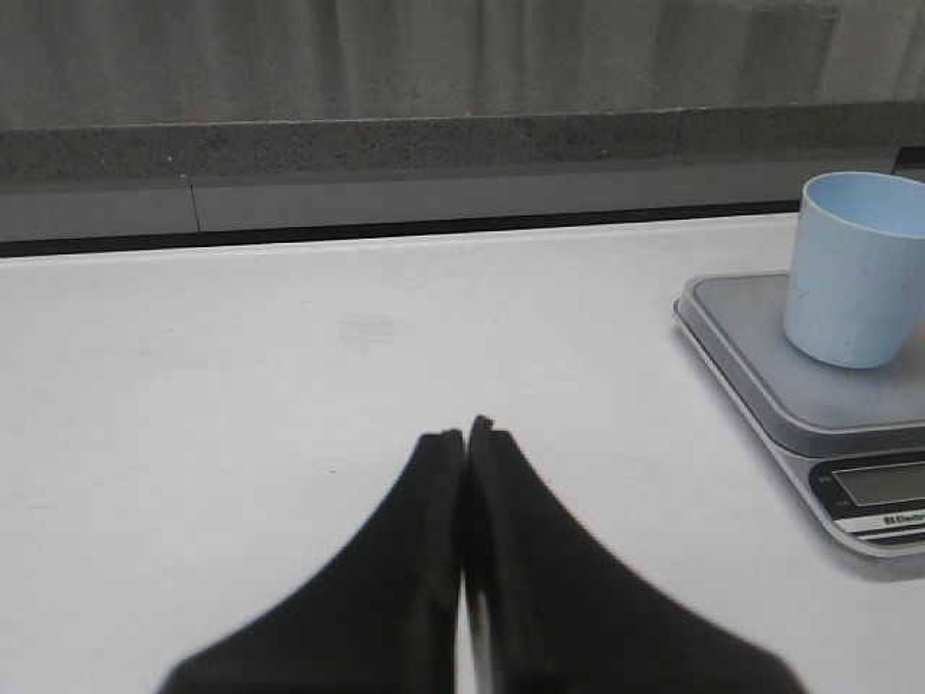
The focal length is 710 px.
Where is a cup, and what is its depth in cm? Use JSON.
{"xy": [856, 289], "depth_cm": 33.9}
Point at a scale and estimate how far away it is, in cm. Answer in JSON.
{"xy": [843, 430], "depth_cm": 33.4}
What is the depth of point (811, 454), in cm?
34.0
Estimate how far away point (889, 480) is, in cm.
32.9
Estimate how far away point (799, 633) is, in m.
0.283
